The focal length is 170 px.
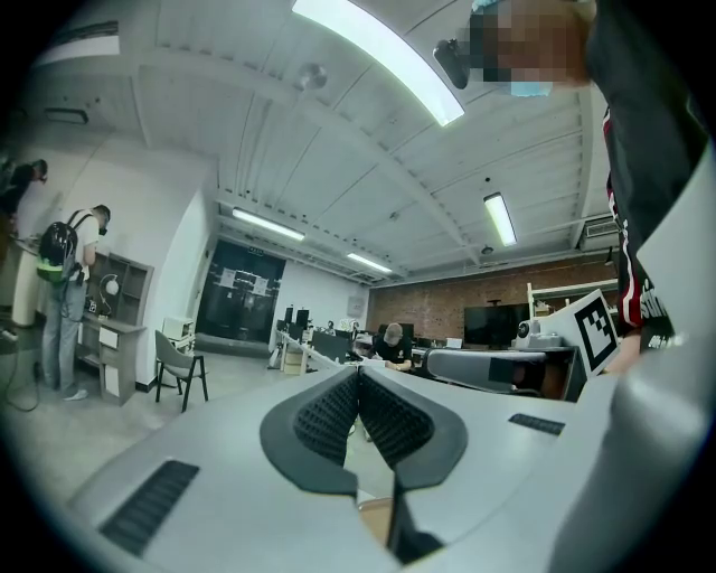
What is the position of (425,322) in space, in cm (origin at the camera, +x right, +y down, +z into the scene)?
(205.9, 113.9, 488.8)

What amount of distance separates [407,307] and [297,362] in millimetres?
3782

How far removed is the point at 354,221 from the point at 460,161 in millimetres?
2097

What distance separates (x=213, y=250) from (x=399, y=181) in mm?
4918

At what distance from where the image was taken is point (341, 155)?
1795 millimetres

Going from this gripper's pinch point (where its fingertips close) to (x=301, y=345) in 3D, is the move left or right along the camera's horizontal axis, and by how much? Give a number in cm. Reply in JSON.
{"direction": "left", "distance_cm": 91.6}

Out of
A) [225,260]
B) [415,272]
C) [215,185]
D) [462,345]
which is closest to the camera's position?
[215,185]

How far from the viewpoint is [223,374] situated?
244.8cm

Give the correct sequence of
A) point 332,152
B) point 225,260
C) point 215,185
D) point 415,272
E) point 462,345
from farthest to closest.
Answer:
point 415,272
point 225,260
point 462,345
point 215,185
point 332,152

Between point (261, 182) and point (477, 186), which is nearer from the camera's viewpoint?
point (477, 186)

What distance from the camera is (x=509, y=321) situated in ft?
9.307

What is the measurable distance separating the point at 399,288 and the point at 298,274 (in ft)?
11.607

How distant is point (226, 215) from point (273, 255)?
6.590 feet

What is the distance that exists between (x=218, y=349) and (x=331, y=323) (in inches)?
131.90

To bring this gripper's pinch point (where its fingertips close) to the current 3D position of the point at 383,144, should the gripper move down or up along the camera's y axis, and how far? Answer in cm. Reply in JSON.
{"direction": "up", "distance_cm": 168.1}

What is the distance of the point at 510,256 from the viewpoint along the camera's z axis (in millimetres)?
3371

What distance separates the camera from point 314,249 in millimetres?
4630

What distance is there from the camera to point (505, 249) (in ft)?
10.649

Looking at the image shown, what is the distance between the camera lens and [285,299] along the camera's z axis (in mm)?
5047

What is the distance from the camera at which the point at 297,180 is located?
7.427 ft

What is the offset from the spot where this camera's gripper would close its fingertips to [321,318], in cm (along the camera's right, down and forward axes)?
(-124.8, 106.7, 551.5)

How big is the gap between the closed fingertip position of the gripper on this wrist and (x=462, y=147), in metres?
2.404

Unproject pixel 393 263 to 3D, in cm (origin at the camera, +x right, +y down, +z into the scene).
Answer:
(106.2, -66.7, 502.0)

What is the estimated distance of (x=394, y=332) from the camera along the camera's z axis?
1903 mm

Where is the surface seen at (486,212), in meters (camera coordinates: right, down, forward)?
(2.172, -1.251, 2.338)

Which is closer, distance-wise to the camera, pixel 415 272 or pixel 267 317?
pixel 267 317
